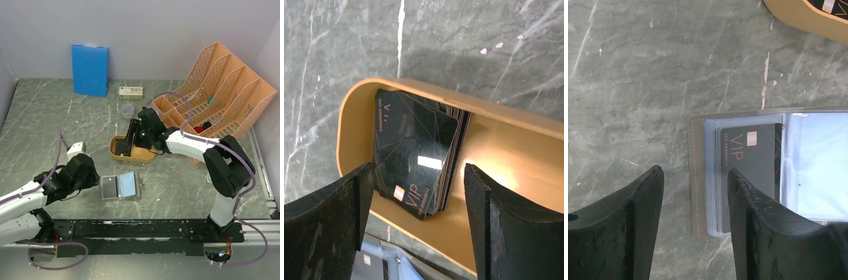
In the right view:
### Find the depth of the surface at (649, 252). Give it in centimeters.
11.7 centimeters

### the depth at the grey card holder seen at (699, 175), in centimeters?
20.7 centimeters

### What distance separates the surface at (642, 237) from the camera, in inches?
4.1 inches

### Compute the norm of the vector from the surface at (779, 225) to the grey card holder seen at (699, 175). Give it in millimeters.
140 millimeters

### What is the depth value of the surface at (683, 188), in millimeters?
206 millimeters

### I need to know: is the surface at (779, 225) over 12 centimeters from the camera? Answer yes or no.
No

